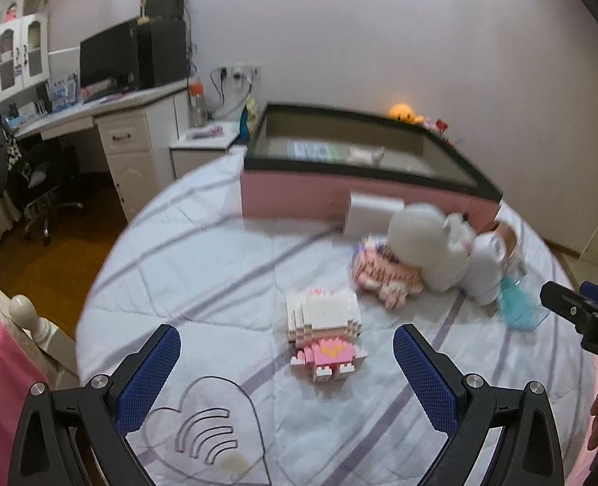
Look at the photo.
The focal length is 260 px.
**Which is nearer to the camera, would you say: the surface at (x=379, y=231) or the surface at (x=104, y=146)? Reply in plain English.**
The surface at (x=379, y=231), I think.

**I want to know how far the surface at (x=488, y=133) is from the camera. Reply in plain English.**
I'd estimate 117cm.

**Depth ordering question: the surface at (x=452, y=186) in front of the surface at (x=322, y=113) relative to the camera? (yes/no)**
Yes

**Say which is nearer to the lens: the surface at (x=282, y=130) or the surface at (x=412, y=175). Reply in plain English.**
The surface at (x=412, y=175), by the look of it.

